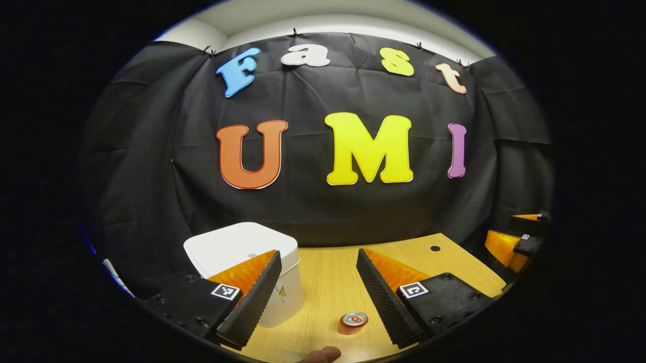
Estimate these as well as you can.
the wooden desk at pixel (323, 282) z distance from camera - 45 cm
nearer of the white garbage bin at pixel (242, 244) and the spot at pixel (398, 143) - the white garbage bin at pixel (242, 244)
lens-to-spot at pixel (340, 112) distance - 53 cm
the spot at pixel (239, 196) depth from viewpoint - 57 cm
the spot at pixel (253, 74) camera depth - 53 cm
